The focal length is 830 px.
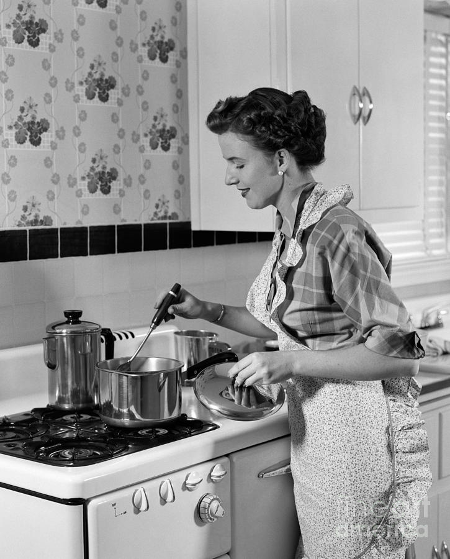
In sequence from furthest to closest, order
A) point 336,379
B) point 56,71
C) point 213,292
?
1. point 213,292
2. point 56,71
3. point 336,379

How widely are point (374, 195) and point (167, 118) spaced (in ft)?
2.31

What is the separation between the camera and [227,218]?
256cm

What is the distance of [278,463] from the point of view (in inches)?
75.6

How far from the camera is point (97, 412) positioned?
2.02 m

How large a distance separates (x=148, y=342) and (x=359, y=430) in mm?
891

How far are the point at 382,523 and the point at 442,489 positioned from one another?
0.70 m

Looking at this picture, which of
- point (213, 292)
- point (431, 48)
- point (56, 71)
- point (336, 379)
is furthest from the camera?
point (431, 48)

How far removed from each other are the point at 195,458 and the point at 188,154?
1.23m

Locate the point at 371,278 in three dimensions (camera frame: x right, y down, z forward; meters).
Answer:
(0.30, 0.00, 1.67)

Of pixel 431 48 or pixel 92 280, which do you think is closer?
pixel 92 280

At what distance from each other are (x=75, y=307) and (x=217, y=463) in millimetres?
805

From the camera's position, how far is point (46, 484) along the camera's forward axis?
1.52 metres

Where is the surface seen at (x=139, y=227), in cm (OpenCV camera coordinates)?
(-26, -16, 253)

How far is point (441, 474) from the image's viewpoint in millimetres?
2412

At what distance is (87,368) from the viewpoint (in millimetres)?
2049

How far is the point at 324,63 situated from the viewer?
2.45 meters

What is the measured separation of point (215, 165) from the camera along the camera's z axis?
2.57 meters

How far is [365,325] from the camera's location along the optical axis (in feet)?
5.40

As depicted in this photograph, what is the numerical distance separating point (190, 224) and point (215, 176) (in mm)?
196

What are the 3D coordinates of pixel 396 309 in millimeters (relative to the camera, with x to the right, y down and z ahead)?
(345, 59, 1664)

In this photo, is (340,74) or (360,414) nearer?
(360,414)

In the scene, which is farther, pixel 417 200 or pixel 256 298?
pixel 417 200
